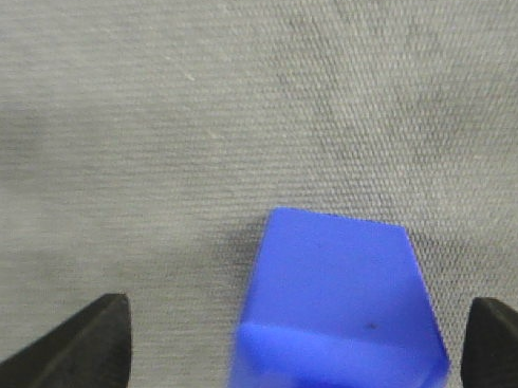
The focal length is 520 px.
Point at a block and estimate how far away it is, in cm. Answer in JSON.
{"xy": [339, 369], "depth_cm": 9.6}
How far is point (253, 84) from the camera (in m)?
0.154
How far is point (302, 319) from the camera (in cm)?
10.3
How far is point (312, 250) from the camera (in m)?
0.133
